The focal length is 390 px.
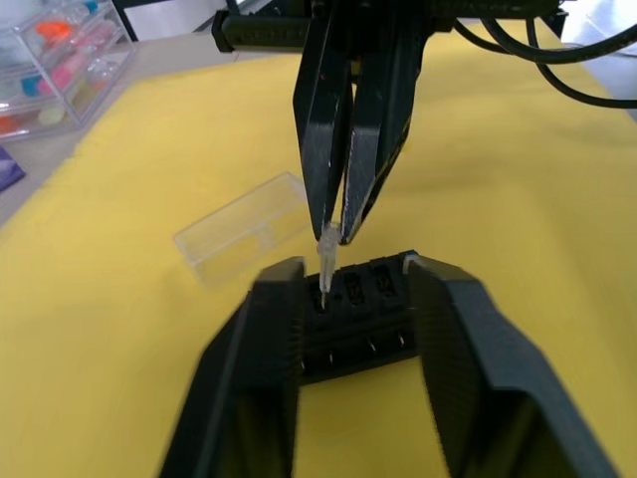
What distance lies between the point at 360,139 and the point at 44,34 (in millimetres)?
524

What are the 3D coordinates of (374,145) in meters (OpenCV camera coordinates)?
(0.014, -0.022, 0.098)

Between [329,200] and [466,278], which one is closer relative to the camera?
[466,278]

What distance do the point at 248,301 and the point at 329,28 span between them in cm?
8.2

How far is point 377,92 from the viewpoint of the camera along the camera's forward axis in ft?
0.339

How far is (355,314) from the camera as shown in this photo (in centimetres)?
17.1

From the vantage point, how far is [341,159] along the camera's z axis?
105 millimetres

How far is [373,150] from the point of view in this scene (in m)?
0.098

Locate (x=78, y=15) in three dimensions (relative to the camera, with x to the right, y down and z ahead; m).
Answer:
(-0.322, -0.294, 0.518)

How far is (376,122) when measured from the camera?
0.327 feet

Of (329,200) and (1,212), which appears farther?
(1,212)

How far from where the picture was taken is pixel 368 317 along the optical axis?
170mm

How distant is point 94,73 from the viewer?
52.5 cm

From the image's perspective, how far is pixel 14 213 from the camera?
13.87 inches

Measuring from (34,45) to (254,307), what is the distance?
0.516 metres

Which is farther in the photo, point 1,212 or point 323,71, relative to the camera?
point 1,212

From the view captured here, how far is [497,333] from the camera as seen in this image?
6.5cm

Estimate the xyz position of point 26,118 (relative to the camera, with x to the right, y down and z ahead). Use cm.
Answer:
(-34.6, -13.9, 45.7)

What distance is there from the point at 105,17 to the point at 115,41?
0.110ft

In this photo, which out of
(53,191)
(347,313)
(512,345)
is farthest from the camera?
(53,191)

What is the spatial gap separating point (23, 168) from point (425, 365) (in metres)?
0.486

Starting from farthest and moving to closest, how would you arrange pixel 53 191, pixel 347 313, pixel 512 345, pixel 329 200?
pixel 53 191, pixel 347 313, pixel 329 200, pixel 512 345

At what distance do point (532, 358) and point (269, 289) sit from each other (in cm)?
4.7
